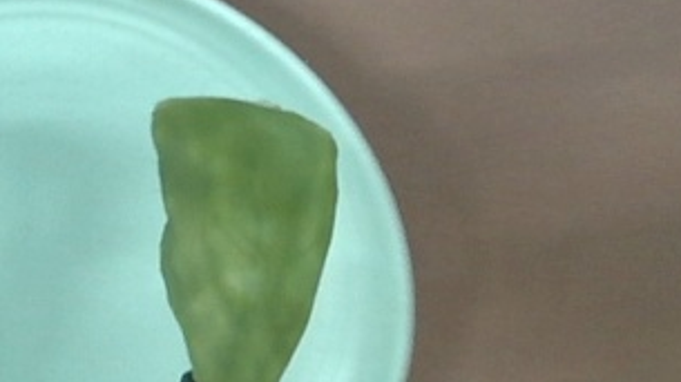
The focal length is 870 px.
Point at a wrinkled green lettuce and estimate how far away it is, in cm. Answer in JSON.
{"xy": [244, 168], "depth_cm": 14.9}
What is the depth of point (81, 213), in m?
0.241
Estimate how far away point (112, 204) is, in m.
0.240
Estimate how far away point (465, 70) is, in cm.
23.5
